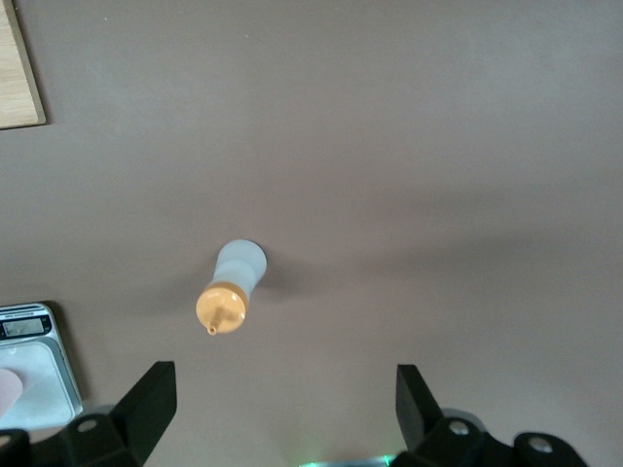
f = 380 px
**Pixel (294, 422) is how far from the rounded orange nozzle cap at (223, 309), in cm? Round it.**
34 cm

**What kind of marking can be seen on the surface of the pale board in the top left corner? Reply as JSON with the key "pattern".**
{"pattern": "wood grain"}

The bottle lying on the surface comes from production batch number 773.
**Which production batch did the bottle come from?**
The bottle came from production batch number 773.

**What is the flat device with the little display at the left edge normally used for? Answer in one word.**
Weighing

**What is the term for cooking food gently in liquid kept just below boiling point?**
Simmering

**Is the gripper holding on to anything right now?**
No, the gripper isn't holding anything.

